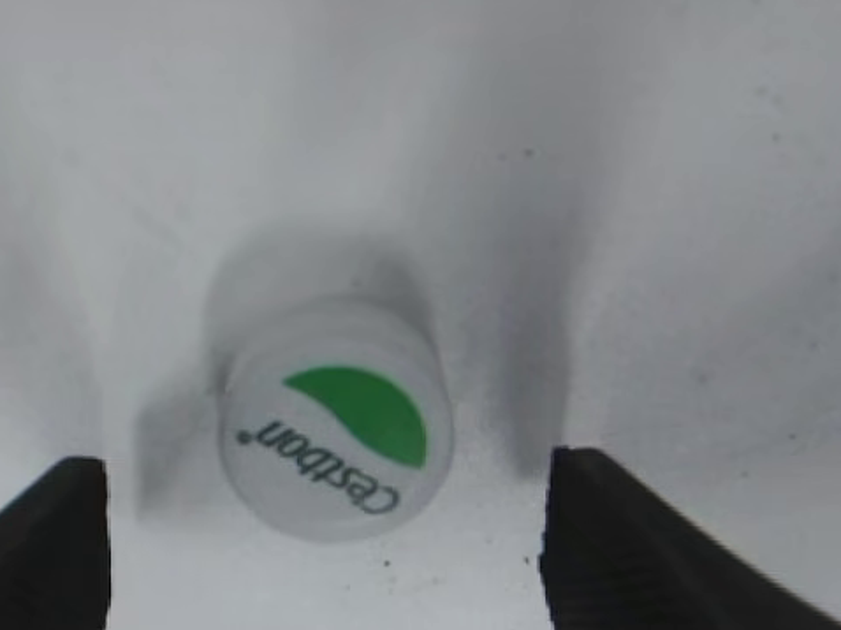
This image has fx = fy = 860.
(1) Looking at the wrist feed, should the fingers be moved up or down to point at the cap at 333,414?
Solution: up
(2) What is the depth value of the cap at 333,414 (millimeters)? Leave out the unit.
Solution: 107
